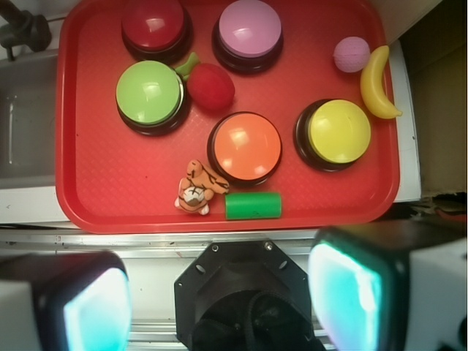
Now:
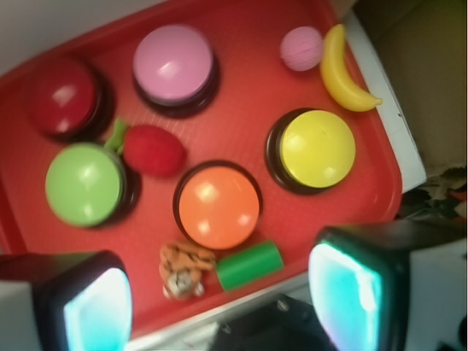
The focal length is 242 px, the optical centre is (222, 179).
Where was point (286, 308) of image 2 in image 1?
[270, 249]
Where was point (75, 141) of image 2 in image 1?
[152, 59]
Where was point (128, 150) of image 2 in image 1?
[192, 78]
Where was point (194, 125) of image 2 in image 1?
[247, 83]
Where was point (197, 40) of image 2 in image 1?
[274, 17]
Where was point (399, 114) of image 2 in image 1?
[413, 137]
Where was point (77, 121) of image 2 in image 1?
[158, 44]
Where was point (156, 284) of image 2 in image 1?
[170, 197]
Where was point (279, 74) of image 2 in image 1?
[327, 69]
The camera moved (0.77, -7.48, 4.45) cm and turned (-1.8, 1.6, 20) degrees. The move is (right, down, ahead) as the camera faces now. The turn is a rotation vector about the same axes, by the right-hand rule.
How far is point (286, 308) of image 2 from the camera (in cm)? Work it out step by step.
Same point in image 1: (270, 249)
Lens distortion: small
With the camera's turn undone = (270, 249) rotated by (1.8, -1.6, -20) degrees = (282, 221)
Shift in y = 221 - 308 = -87 px
Pixels from centre = 221 - 179 = 42 px
Depth = (focal length * move down - pixels from centre * move ahead) / shift = (242 * (-7.48) - 42 * 4.45) / (-87) = (-1810.16 - 186.9) / (-87) = -1997.06 / (-87) = 23.0 cm
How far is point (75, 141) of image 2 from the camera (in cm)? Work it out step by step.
Same point in image 1: (152, 59)
Lens distortion: small
With the camera's turn undone = (152, 59) rotated by (1.8, -1.6, -20) degrees = (104, 82)
Shift in y = 82 - 141 = -59 px
Pixels from centre = 82 - 179 = -97 px
Depth = (focal length * move down - pixels from centre * move ahead) / shift = (242 * (-7.48) - (-97) * 4.45) / (-59) = (-1810.16 - (-431.65)) / (-59) = -1378.51 / (-59) = 23.4 cm
